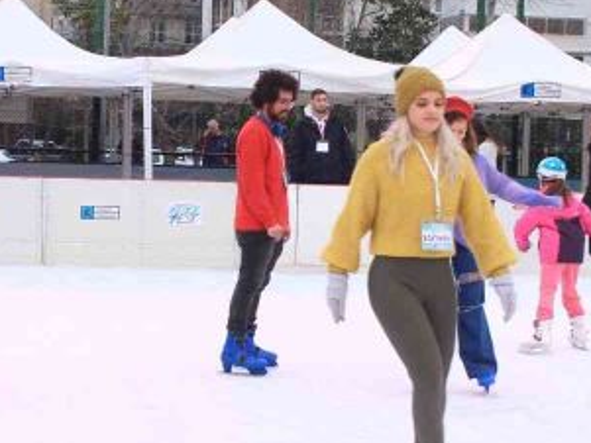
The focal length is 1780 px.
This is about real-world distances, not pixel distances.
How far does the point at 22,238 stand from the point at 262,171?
849 centimetres

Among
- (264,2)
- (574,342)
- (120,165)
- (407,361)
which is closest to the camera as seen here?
(407,361)

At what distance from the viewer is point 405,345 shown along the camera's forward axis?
584cm

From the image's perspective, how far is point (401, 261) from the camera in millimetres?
5882

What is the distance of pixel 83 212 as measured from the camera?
17.3 meters

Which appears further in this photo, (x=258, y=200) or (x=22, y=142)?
(x=22, y=142)

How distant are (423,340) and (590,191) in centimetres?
931

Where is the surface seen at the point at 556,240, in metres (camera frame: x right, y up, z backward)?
(1.60, -0.12, -10.97)

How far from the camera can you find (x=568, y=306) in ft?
36.2

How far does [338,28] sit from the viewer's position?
44.7 metres

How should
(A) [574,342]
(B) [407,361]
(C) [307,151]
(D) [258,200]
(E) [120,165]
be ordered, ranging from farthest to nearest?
1. (E) [120,165]
2. (C) [307,151]
3. (A) [574,342]
4. (D) [258,200]
5. (B) [407,361]

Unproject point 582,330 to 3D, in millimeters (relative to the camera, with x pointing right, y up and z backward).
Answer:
(1759, -670, -10981)

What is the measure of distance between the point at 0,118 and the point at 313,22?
5.27 m

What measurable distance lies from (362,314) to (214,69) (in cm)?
915

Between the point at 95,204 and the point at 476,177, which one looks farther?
the point at 95,204

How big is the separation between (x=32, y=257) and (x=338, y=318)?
11330 mm

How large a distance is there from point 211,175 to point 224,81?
231 inches

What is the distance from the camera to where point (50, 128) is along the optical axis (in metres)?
32.0

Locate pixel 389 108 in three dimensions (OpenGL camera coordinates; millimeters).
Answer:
(1479, 1774, -28082)

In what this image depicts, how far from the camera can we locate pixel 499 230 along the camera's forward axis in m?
6.22

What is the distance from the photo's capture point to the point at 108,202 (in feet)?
56.9

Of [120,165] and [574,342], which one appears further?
[120,165]

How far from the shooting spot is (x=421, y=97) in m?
5.93
